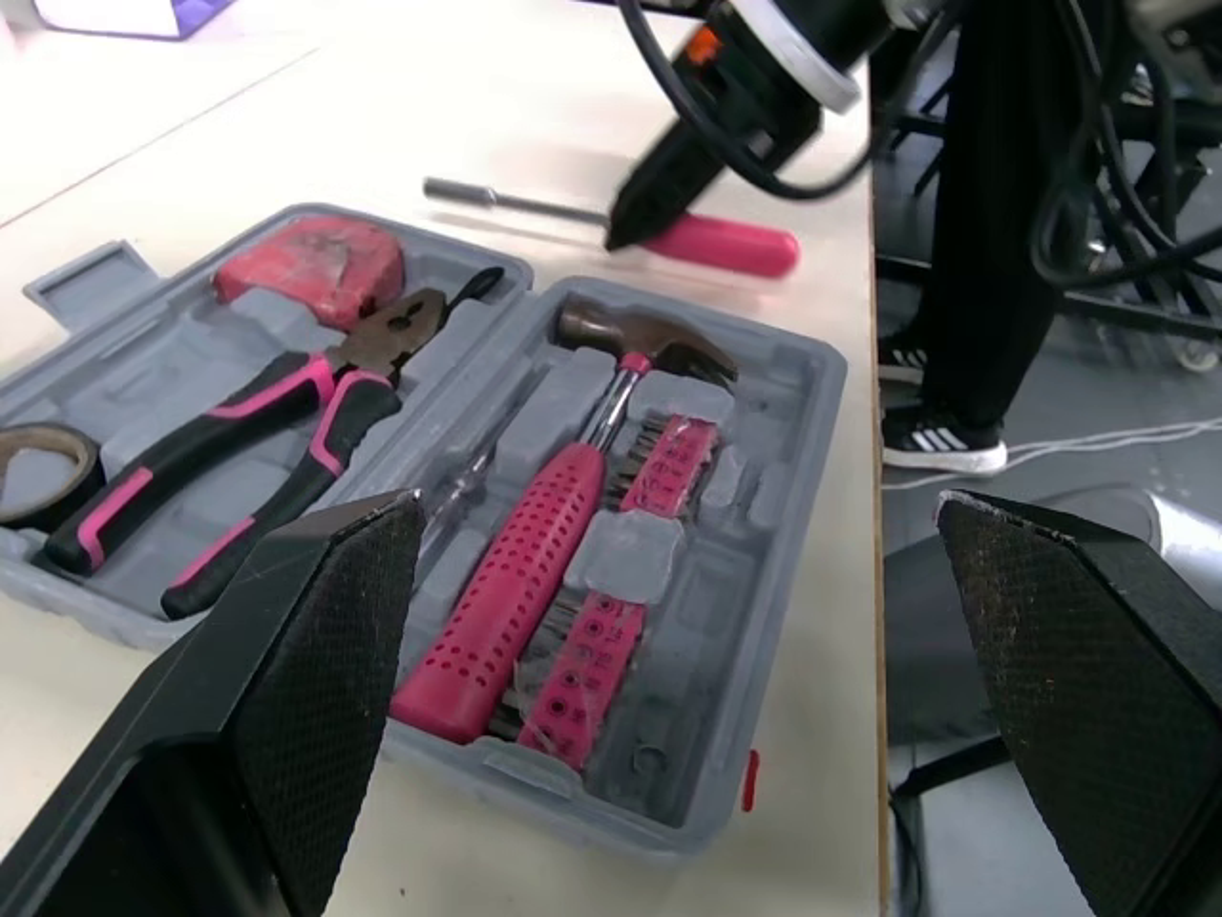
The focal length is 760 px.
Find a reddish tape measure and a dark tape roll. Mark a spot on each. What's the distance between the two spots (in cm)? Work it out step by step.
Reddish tape measure: at (306, 270), depth ≈ 29.7 cm
Dark tape roll: at (39, 461), depth ≈ 23.0 cm
Offset across the image ≈ 9.3 cm
Depth offset = 29.7 − 23.0 = 6.7 cm
Distance = √(offset across the image² + depth offset²) = √(9.3² + 6.7²) = 11.5 cm
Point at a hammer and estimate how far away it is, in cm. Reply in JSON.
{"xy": [554, 553], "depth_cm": 21.2}
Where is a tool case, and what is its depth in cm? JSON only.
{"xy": [774, 488], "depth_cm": 24.5}
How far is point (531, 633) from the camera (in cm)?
19.8
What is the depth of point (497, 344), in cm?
27.6
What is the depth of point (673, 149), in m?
0.304
